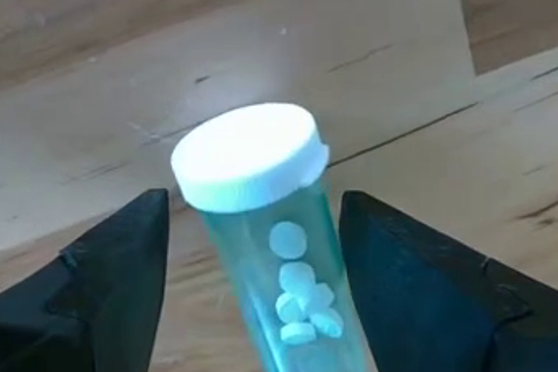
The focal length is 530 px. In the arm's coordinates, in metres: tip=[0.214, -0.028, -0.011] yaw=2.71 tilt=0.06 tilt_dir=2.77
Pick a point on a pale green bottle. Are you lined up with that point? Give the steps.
Pale green bottle: pixel (271, 252)
Spot straight below the gripper: (264, 216)
Error right in the picture ≈ 0.000 m
Error up in the picture ≈ -0.001 m
Picture right, in the arm's axes = (cos(yaw), sin(yaw)) = (cos(2.71), sin(2.71)) = (-0.908, 0.418)
Picture up, in the arm's axes = (-sin(yaw), cos(yaw)) = (-0.418, -0.908)
Move = error right · picture right + error up · picture up = 0.000 · (-0.908, 0.418) + (-0.001) · (-0.418, -0.908) = (0.000, 0.001) m
Goal = tip + move = (0.214, -0.028) + (0.000, 0.001) = (0.214, -0.027) m
Length of the move = √(0.000² + 0.001²) = 0.001 m
Lined up (within 0.02 m)? 0.001 < 0.02, so yes
